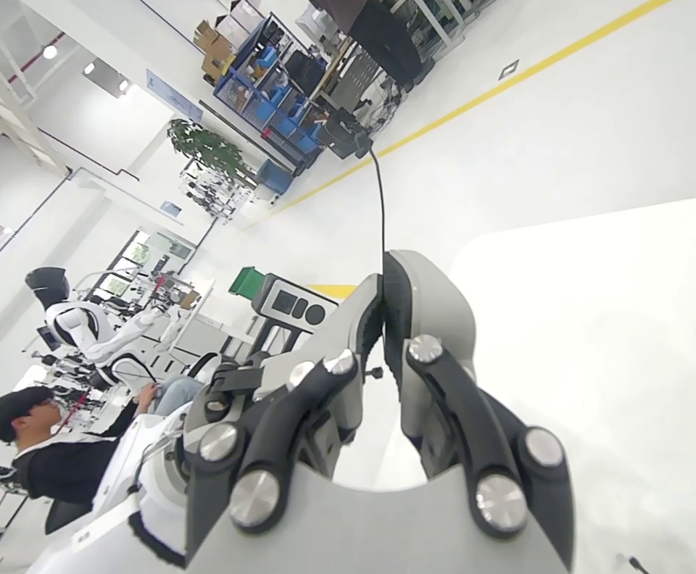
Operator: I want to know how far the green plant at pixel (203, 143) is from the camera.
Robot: Approximately 517 centimetres.
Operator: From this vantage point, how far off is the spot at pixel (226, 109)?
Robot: I'd say 454 centimetres.
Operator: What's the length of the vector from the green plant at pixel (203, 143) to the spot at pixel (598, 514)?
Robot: Around 600 centimetres.
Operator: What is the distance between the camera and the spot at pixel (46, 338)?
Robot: The depth is 225 centimetres.
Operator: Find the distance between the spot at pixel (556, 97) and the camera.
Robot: Somewhere near 156 centimetres.
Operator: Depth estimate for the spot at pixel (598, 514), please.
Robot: Close to 22 centimetres.
